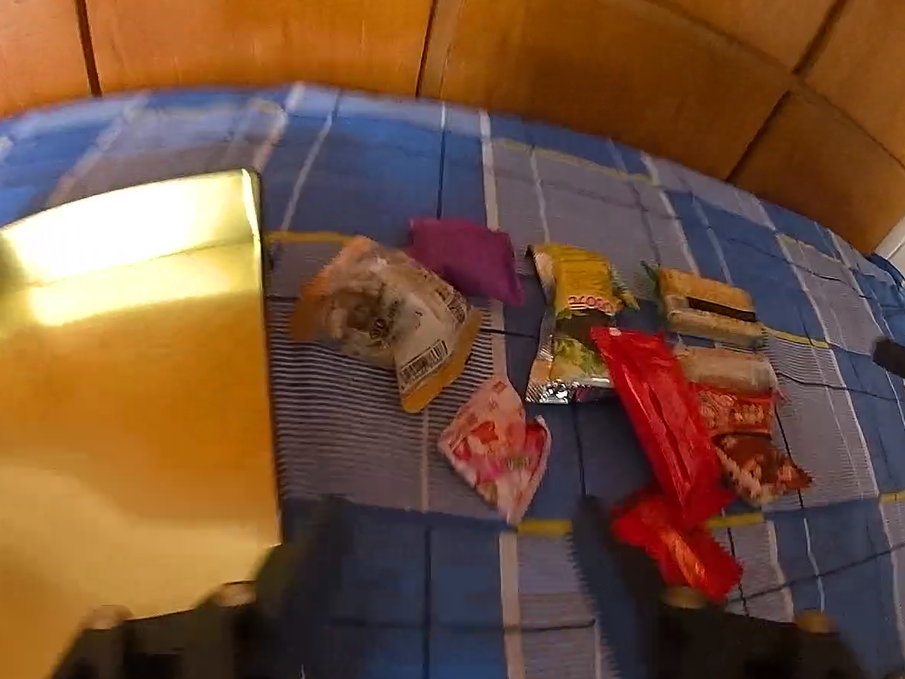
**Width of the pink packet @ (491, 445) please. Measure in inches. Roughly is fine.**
2 inches

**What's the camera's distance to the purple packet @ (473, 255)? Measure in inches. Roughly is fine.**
10 inches

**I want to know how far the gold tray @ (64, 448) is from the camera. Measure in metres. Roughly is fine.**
0.17 metres

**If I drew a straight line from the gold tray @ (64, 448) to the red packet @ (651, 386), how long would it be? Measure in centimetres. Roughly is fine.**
30 centimetres

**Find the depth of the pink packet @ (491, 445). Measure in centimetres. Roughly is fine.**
20 centimetres

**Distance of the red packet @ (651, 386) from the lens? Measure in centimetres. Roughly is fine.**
23 centimetres

